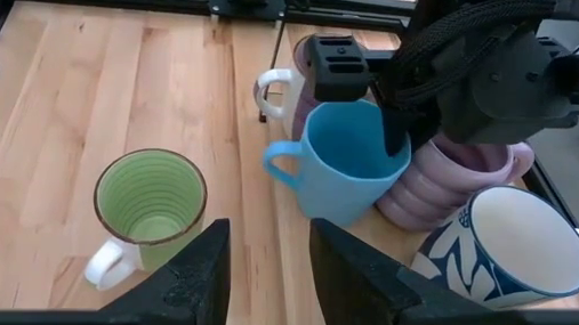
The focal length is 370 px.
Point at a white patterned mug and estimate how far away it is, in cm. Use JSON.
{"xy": [499, 248], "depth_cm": 25.8}
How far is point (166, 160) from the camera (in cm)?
32.1
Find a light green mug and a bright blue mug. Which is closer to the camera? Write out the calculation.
Light green mug: at (149, 205), depth: about 36.4 cm
Bright blue mug: at (339, 175), depth: about 29.4 cm
Comparison: 29.4 < 36.4
Answer: bright blue mug
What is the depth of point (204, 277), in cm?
6.8
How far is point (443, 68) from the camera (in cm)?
22.3
